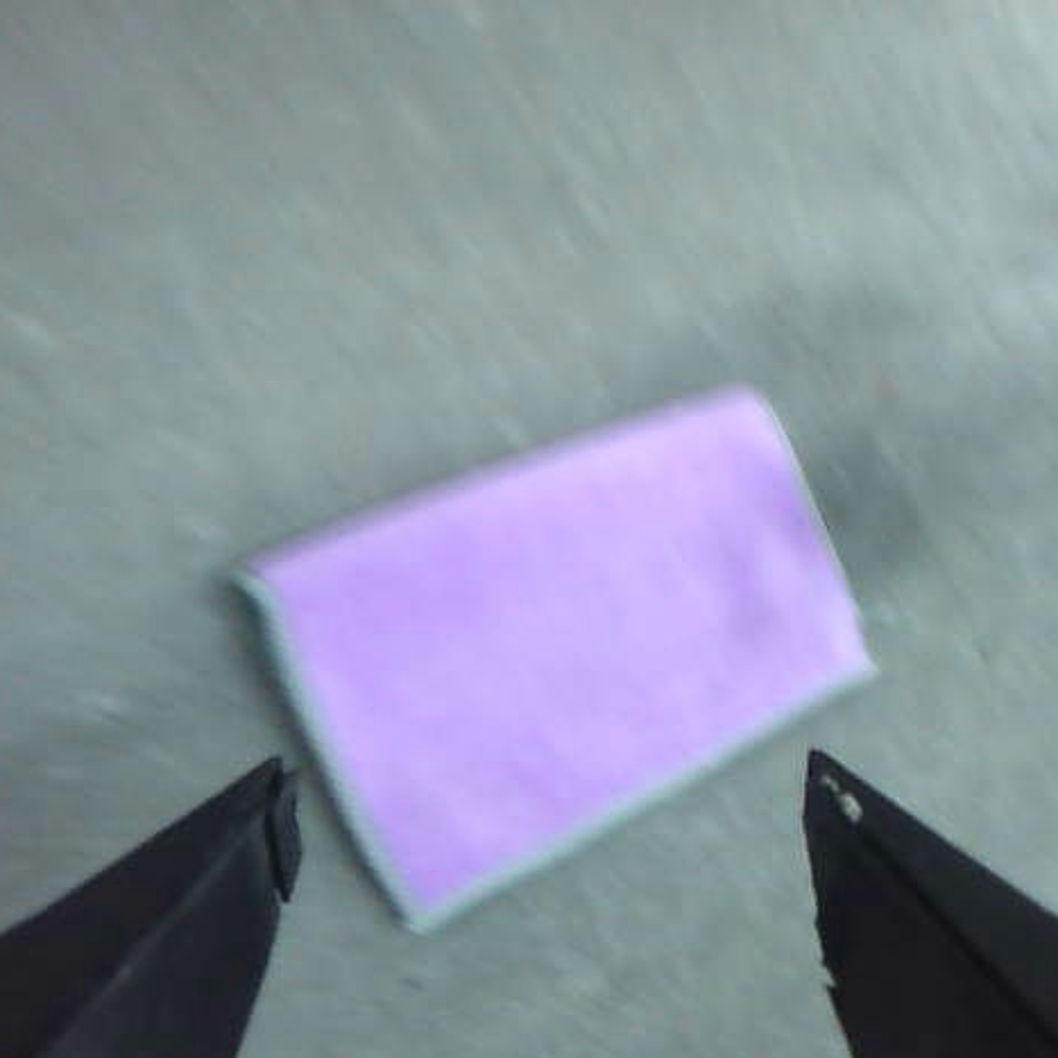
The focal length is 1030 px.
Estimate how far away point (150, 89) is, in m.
0.424
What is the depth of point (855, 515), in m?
0.466
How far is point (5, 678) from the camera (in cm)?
31.3
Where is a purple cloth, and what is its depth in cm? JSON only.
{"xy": [526, 646], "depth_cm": 37.0}
